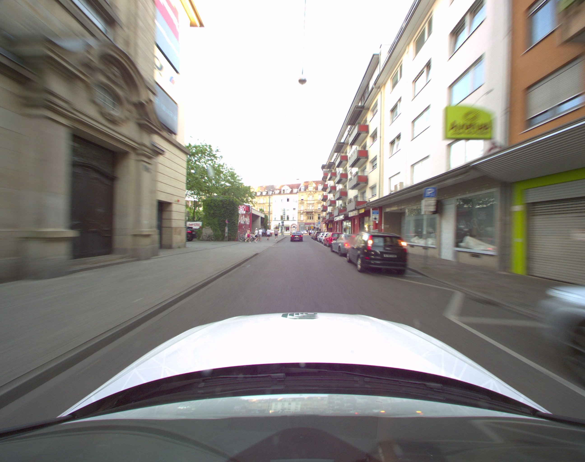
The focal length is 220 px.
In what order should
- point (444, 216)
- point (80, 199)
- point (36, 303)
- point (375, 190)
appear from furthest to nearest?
point (375, 190)
point (444, 216)
point (80, 199)
point (36, 303)

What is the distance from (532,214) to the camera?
7.60 meters

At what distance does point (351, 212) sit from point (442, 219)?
48.3 ft

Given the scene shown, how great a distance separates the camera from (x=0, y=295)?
432 centimetres

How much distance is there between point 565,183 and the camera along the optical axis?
649 cm

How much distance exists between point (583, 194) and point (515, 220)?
1.97 meters

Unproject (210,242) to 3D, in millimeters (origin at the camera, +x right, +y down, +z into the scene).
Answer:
(-9826, 1399, 25056)

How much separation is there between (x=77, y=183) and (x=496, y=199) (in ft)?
50.0

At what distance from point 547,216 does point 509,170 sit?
71.5 inches

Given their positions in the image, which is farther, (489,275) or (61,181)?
(489,275)

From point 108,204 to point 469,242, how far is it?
50.5ft

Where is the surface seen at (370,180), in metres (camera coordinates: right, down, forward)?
(7.95, -5.22, 23.56)

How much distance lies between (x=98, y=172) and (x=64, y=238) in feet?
10.4

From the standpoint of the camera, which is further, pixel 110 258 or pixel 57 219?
pixel 110 258

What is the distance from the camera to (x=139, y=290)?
515 cm

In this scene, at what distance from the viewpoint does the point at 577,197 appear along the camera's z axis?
20.7 ft

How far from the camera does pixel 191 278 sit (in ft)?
21.4

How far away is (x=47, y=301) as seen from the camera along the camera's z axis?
4096 mm

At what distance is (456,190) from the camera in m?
10.9

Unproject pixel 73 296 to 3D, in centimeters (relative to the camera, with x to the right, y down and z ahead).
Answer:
(-460, 136, 452)

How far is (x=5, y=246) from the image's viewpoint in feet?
16.9

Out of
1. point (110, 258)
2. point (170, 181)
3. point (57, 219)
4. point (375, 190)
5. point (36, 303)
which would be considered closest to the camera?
point (36, 303)

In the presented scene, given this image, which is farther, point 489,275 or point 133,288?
point 489,275
